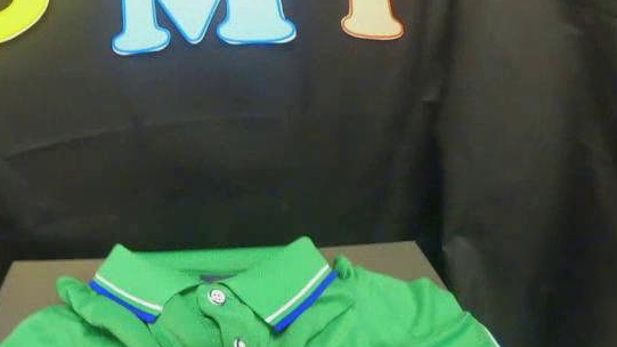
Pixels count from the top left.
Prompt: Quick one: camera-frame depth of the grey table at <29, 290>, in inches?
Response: approximately 8.8 inches

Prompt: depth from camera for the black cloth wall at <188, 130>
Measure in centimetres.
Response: approximately 73.4 centimetres

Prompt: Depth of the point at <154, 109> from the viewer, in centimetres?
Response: approximately 69.1 centimetres

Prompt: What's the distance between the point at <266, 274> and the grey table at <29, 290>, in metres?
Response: approximately 0.197 metres

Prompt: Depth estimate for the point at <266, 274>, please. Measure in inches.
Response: approximately 9.8 inches

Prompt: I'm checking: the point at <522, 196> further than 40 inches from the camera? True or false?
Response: false

